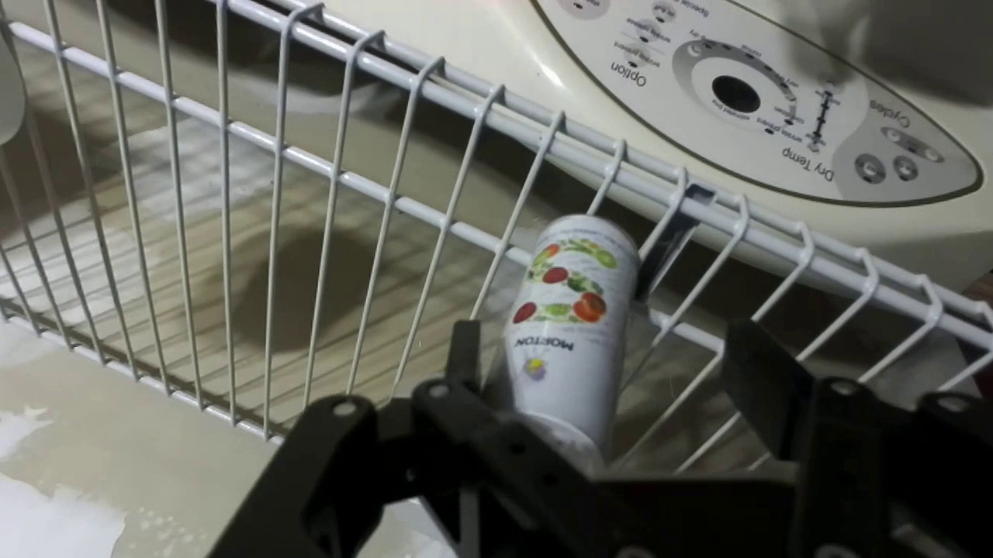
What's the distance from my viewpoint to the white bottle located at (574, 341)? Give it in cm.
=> 17 centimeters
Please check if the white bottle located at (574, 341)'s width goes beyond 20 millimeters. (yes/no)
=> yes
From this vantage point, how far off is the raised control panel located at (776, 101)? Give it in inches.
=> 15 inches
